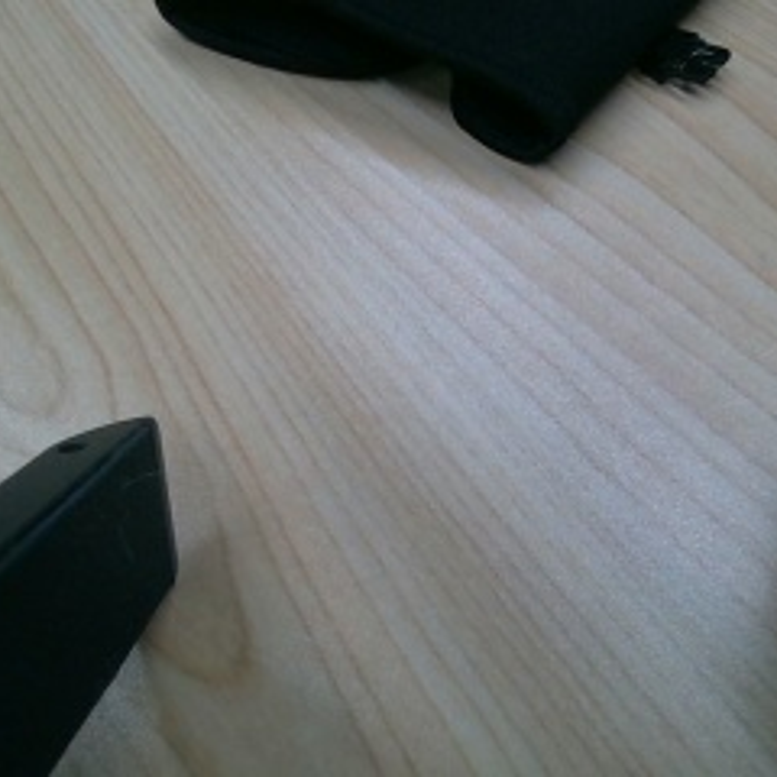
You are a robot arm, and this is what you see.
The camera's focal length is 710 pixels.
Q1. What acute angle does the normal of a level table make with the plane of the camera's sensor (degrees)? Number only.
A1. 63

